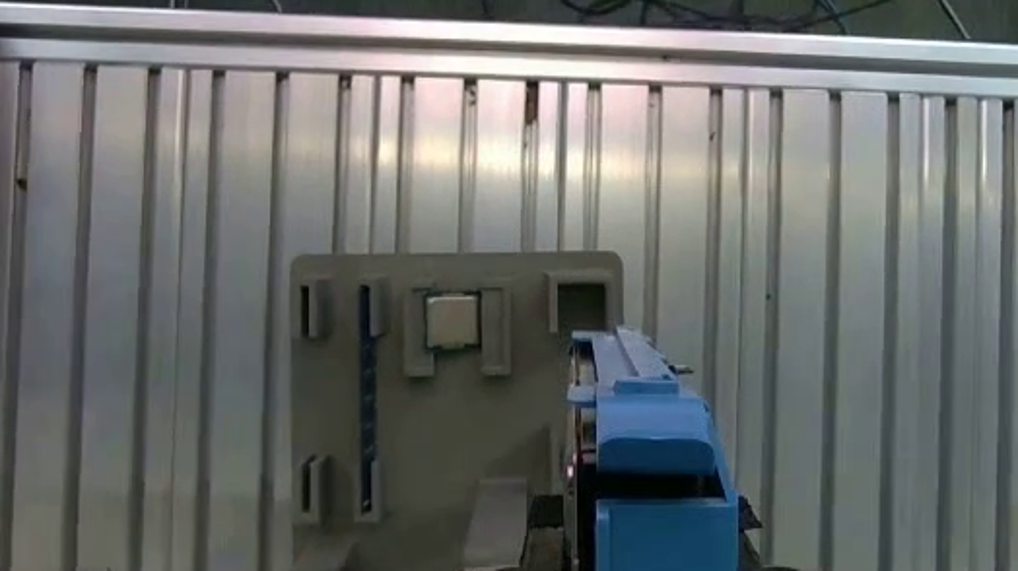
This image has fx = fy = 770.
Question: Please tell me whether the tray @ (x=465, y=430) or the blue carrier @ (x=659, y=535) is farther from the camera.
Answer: tray

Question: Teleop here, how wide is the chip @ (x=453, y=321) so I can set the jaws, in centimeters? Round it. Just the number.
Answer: 3

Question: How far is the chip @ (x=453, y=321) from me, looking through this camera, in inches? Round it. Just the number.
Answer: 19

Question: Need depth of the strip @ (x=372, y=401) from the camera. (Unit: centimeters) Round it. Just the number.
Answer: 48

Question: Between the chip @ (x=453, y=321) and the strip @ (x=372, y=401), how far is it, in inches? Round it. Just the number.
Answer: 3

